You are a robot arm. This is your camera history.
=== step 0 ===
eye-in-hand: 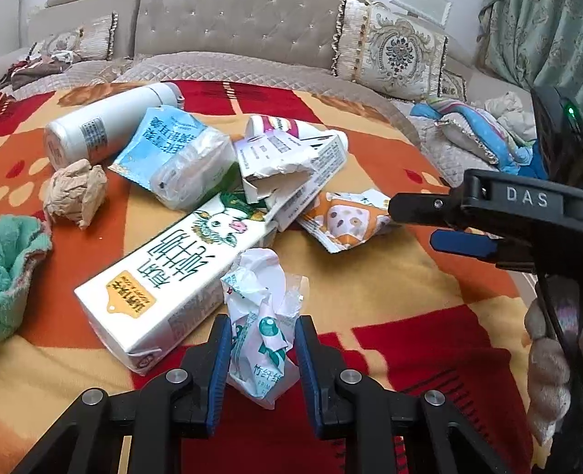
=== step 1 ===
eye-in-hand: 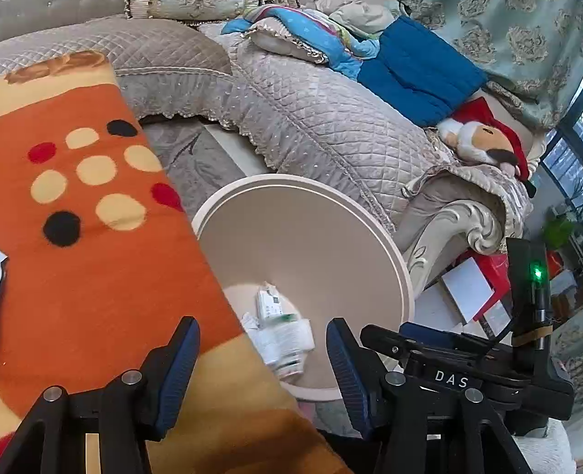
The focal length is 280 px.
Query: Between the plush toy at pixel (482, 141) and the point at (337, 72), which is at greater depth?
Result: the point at (337, 72)
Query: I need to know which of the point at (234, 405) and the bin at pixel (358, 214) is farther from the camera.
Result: the bin at pixel (358, 214)
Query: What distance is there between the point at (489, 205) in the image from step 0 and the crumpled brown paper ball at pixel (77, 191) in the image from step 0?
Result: 255 mm
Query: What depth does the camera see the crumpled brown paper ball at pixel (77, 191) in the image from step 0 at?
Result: 164 mm
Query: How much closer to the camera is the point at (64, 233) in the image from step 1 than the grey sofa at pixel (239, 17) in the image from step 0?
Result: 1003 mm
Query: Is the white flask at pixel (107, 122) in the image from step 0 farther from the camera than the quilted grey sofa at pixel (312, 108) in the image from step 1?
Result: no
